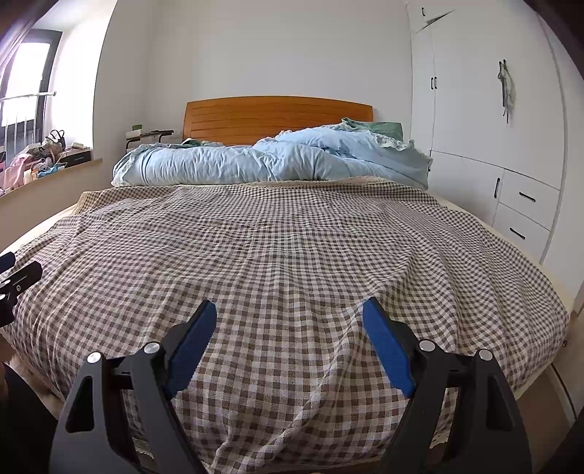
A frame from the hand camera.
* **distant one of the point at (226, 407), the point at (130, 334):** point at (130, 334)
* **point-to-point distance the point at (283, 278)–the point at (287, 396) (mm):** 162
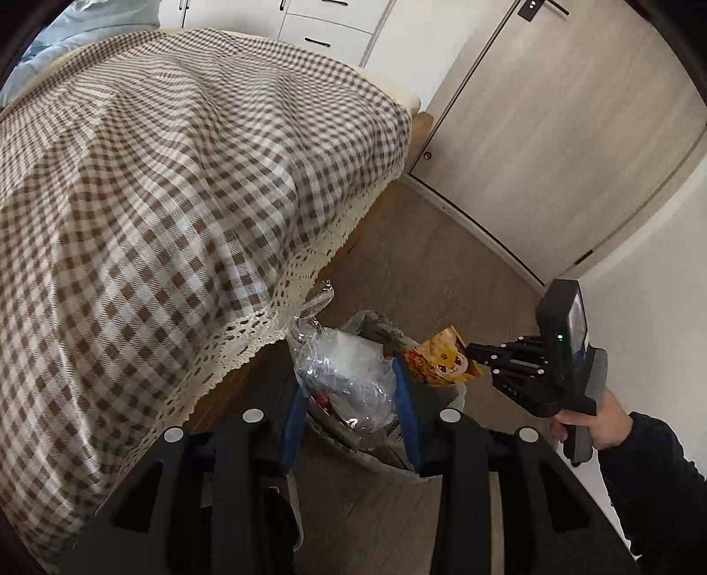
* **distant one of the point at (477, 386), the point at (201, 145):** point at (477, 386)
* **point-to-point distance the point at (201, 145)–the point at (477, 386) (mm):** 795
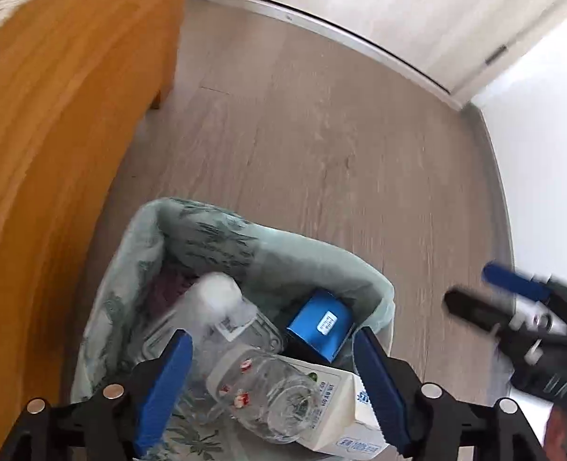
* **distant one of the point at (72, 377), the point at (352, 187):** point at (352, 187)
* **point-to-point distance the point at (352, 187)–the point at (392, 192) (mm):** 102
